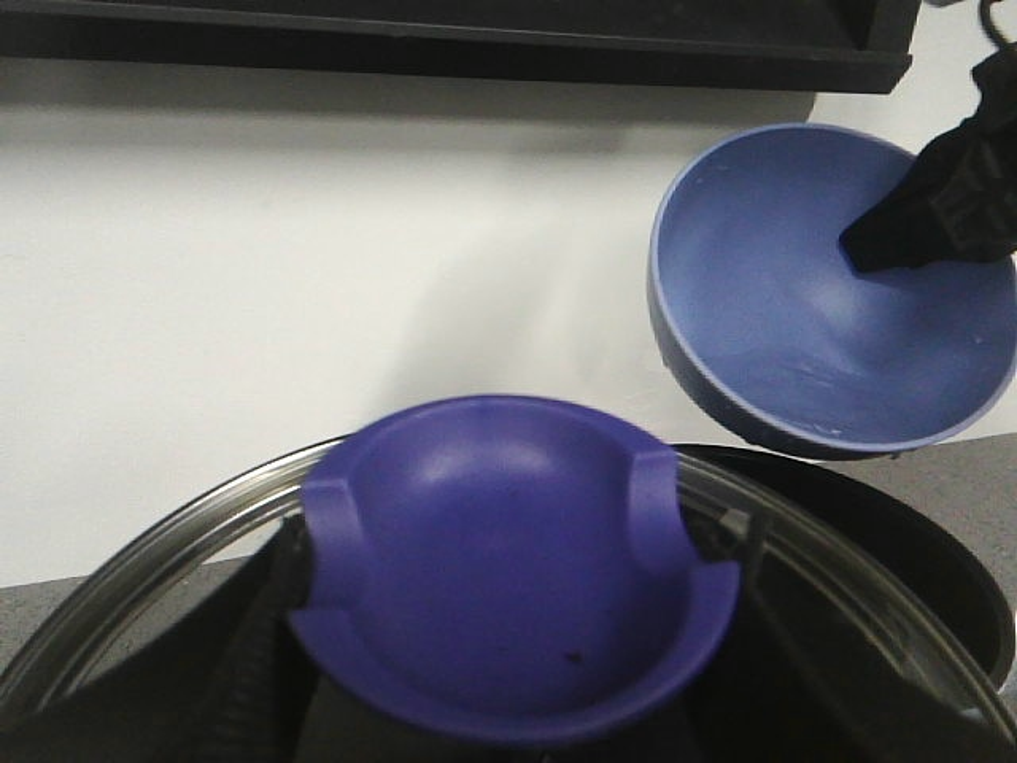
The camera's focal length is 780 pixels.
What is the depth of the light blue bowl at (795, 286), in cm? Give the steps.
Actual span ≈ 13.6 cm
Opposite edges: (831, 126), (831, 458)
Span in the image = 458 - 126 = 332 px
Distance from the camera = focal length * actual span / span in the image = 780 * 13.6 / 332 = 32.0 cm
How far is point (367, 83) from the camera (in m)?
0.444
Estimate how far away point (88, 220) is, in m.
0.421
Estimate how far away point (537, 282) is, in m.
0.518
